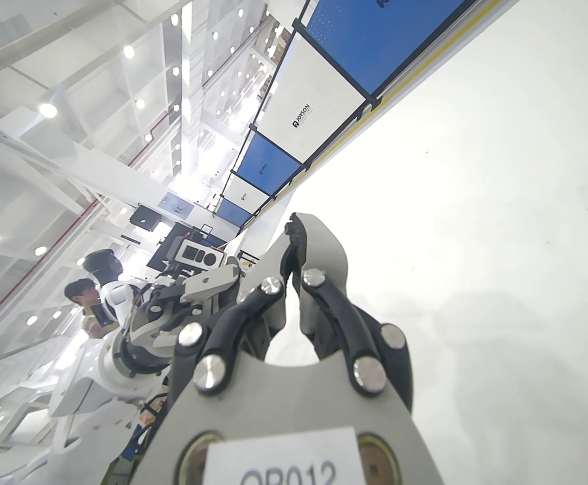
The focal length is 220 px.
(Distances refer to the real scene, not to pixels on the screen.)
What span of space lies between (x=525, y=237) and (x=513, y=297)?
0.156 feet

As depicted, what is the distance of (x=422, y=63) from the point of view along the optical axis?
178.5 cm

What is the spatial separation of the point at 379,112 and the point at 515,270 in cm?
240.6

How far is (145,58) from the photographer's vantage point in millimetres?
5162

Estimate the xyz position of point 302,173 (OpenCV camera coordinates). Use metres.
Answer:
(0.097, -1.000, 3.604)

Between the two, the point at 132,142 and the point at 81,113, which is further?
the point at 132,142

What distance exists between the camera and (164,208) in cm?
531.3

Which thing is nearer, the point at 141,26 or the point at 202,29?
the point at 141,26

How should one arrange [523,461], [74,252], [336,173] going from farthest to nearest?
[74,252] → [336,173] → [523,461]

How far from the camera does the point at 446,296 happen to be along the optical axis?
179 millimetres

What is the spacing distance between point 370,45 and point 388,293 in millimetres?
2473

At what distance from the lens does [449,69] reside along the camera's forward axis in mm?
352

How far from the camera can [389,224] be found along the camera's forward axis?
0.29 m

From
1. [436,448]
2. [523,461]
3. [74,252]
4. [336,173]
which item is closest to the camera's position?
[523,461]

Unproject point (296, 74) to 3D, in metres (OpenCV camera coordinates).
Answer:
(-0.016, -1.736, 2.279)

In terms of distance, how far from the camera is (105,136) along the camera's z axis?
5295mm

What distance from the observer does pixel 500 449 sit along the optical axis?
4.49 inches

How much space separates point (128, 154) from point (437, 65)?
24.349ft

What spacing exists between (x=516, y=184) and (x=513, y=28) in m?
0.26

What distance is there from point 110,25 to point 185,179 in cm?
339.2

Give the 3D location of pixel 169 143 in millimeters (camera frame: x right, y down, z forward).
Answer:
(-3930, -2684, 6287)

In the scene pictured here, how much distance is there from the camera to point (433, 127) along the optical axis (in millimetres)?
313

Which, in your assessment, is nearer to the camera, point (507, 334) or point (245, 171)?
point (507, 334)
